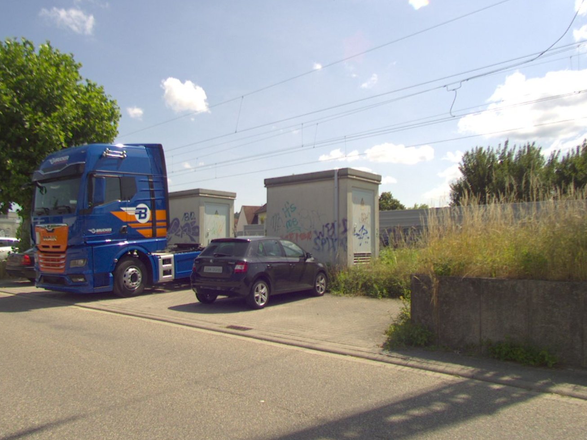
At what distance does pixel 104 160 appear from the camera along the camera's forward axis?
10.3m

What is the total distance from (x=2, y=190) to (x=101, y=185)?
22.4ft

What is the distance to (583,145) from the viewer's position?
29.7 meters

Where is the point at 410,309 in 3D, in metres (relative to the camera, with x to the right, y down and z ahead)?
(2.27, 1.70, 8.95)

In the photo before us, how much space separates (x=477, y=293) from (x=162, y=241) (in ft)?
27.1

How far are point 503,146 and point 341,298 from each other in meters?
25.2

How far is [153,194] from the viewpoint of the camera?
11.4 m

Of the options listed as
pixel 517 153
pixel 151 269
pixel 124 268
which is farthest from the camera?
pixel 517 153

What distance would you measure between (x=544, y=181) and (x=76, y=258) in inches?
1097

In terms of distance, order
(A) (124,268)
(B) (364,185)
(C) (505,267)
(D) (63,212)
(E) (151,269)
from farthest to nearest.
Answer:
1. (B) (364,185)
2. (E) (151,269)
3. (A) (124,268)
4. (D) (63,212)
5. (C) (505,267)

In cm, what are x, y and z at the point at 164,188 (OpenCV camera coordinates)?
(-341, -82, 1158)

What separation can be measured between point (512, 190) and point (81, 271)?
84.6 ft

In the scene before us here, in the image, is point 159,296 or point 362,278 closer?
point 159,296

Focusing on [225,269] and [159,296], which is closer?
[225,269]

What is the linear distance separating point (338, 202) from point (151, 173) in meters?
5.11

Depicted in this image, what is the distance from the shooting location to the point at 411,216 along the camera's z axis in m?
29.6

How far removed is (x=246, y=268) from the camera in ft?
28.8

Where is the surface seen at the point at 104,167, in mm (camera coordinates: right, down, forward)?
(-4482, -1216, 10291)

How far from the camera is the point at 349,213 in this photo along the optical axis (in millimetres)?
12450

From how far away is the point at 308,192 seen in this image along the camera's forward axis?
1325 centimetres

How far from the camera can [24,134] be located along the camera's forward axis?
574 inches

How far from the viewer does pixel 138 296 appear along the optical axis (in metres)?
10.8
